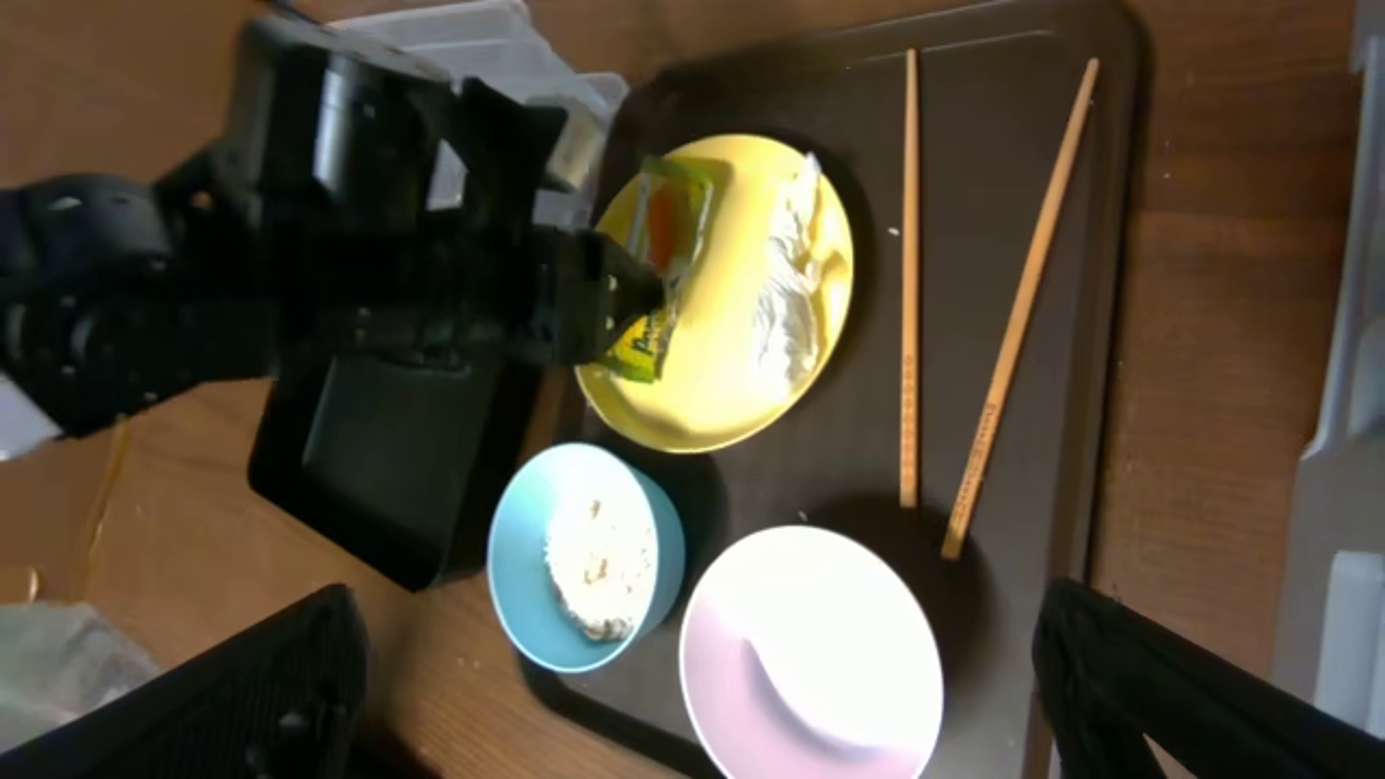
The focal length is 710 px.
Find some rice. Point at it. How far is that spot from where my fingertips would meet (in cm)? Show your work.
Where the fingertips would meet: at (684, 643), depth ≈ 9.5 cm
Rice: at (598, 552), depth ≈ 40.6 cm
Forward = object depth - fingertip depth = 40.6 - 9.5 = 31.1 cm
Right of the fingertips ≈ -5.1 cm
Down from the fingertips ≈ 6.2 cm
Total distance = √(forward² + right² + down²) = √(31.1² + (-5.1)² + 6.2²) = 32.1 cm
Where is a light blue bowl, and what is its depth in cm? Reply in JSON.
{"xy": [574, 466], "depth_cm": 40.2}
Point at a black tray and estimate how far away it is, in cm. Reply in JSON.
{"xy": [810, 94], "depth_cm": 40.1}
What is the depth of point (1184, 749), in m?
0.07
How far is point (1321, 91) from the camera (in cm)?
27.7
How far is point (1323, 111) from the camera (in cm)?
27.5
